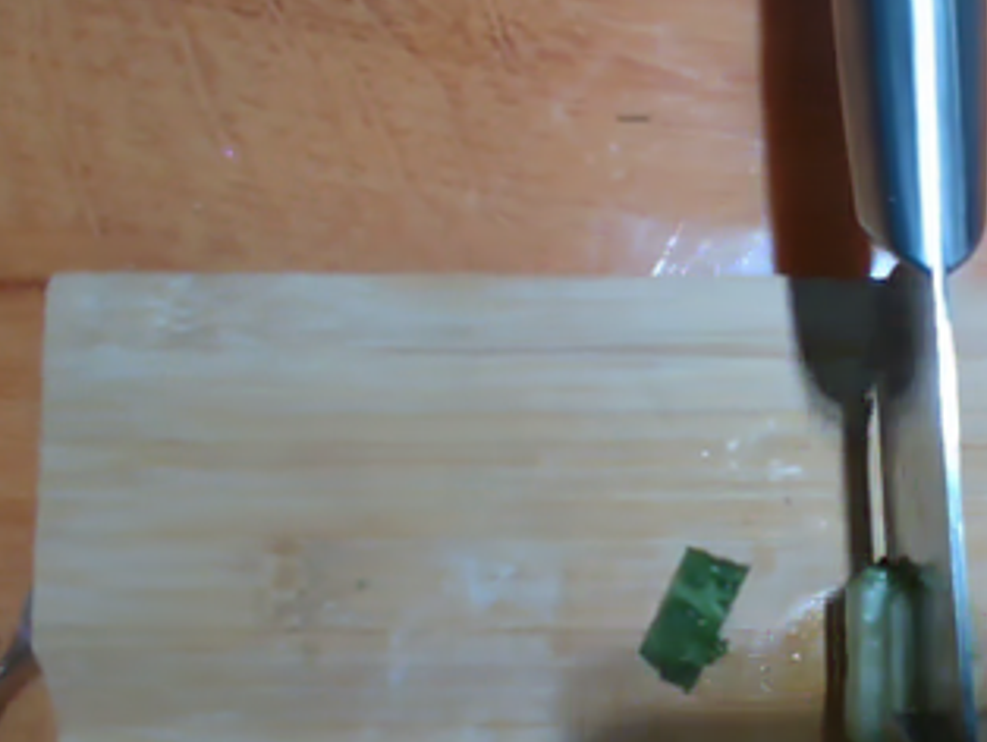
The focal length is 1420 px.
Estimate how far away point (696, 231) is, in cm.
31.2
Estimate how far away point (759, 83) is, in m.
0.32
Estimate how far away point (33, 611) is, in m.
0.30
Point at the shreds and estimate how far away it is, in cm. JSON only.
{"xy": [693, 617], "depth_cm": 28.9}
